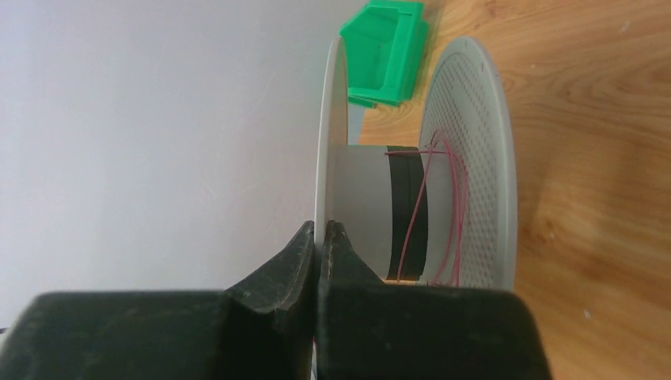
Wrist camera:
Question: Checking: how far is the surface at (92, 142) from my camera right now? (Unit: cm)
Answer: 54.1

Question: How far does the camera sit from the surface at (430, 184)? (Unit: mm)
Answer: 177

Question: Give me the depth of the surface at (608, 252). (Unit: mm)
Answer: 190

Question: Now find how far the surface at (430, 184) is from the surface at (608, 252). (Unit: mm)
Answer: 112

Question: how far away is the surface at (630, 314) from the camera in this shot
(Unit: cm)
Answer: 17.6

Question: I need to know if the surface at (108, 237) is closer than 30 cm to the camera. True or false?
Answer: False.

